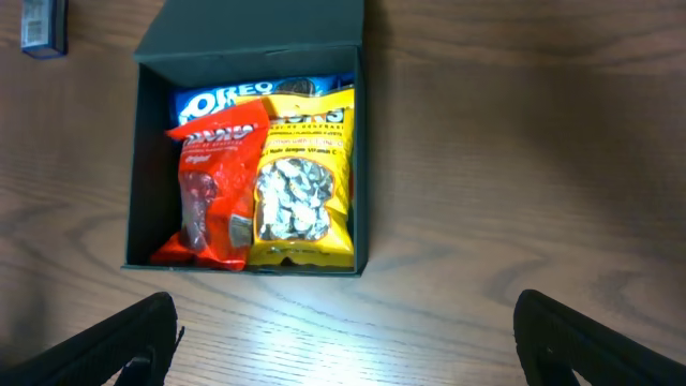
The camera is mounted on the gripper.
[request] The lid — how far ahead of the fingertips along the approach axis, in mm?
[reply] Roughly 263 mm.
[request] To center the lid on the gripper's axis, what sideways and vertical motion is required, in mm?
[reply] Left by 125 mm, then up by 77 mm.
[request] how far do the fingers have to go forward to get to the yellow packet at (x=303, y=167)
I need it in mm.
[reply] Roughly 204 mm.
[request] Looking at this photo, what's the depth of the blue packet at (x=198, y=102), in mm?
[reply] Roughly 331 mm.
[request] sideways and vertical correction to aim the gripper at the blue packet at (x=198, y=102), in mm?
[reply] Left by 136 mm, then up by 11 mm.
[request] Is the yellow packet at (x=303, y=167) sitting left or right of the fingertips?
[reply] Left.
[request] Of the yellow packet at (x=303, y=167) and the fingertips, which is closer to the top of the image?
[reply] The yellow packet at (x=303, y=167).
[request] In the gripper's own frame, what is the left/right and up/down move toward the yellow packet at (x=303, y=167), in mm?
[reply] Left by 32 mm, then down by 33 mm.
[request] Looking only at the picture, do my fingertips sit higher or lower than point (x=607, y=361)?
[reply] Higher.
